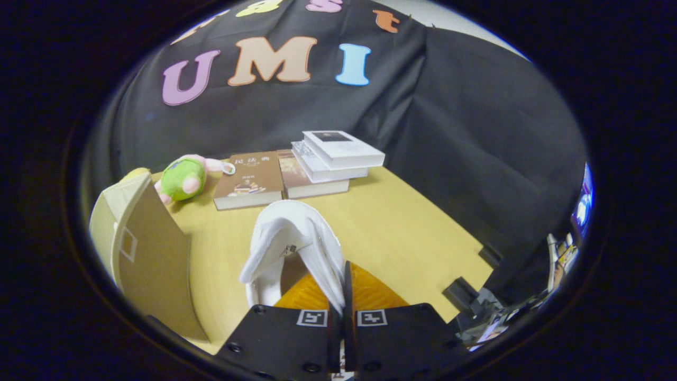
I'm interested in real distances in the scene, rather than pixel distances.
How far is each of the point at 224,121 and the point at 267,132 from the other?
0.20 meters

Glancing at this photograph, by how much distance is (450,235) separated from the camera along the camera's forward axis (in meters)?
0.35

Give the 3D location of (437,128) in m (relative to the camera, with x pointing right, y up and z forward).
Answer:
(0.449, 0.371, 0.666)

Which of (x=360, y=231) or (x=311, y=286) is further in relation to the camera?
(x=360, y=231)

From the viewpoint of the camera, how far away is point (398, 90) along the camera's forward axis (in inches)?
26.35

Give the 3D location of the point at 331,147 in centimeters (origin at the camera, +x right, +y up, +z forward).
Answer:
(-2.5, 14.7, 42.8)

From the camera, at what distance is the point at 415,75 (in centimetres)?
61.3

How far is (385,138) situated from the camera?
0.80 m

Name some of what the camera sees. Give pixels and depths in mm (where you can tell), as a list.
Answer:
- white shoe (296, 243)
- wooden table (402, 233): 345 mm

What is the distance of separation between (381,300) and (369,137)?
821mm

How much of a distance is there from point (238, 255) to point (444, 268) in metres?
0.38

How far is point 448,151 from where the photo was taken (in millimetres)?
651

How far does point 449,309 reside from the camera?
185 millimetres

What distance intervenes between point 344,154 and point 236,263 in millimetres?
340

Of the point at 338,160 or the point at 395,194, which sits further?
the point at 395,194

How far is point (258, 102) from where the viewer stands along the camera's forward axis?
0.53 meters

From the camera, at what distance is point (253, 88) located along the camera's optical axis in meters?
0.47

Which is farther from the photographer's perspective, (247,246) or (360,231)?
(360,231)
